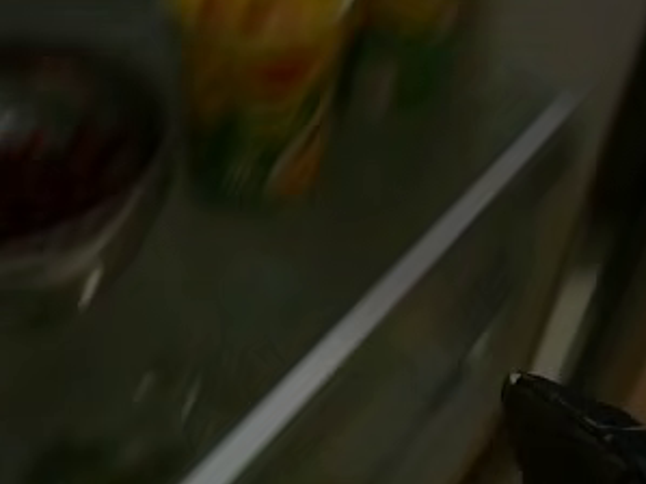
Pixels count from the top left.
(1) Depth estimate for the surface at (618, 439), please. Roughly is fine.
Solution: 89 millimetres
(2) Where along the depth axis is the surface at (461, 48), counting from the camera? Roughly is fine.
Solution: 539 millimetres
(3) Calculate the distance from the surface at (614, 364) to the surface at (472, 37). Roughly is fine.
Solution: 252 millimetres
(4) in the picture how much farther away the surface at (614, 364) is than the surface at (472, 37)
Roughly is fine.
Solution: 95 millimetres
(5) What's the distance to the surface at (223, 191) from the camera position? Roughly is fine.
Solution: 410 millimetres
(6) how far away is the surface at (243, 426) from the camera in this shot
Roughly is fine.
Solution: 330 millimetres
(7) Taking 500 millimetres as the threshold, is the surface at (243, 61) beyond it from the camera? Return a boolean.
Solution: false
